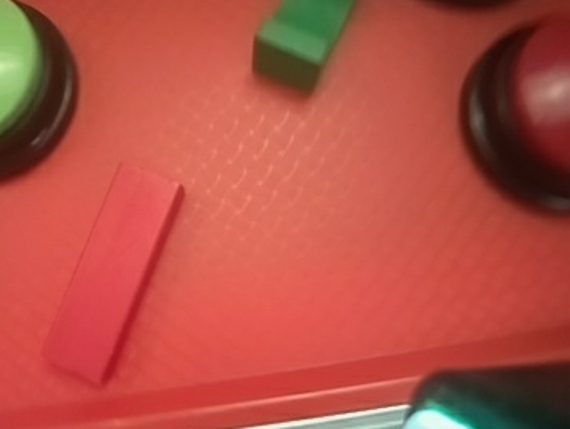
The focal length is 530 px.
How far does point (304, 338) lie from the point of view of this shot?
Approximately 8.9 in.
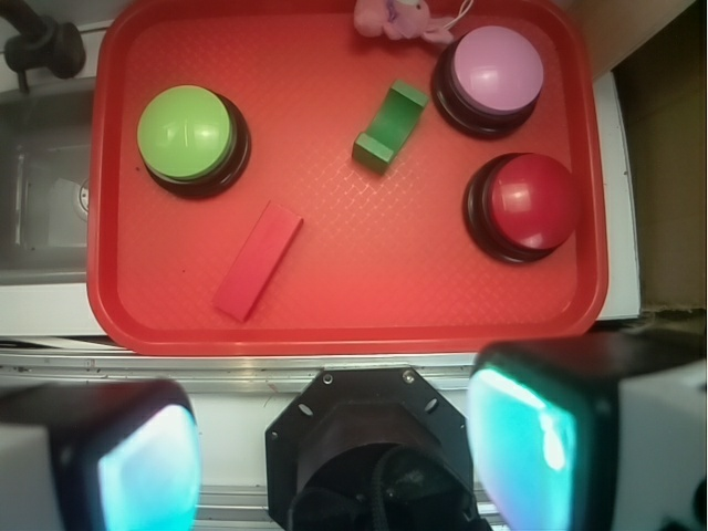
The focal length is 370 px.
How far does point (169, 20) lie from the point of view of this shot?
Approximately 11.3 in.
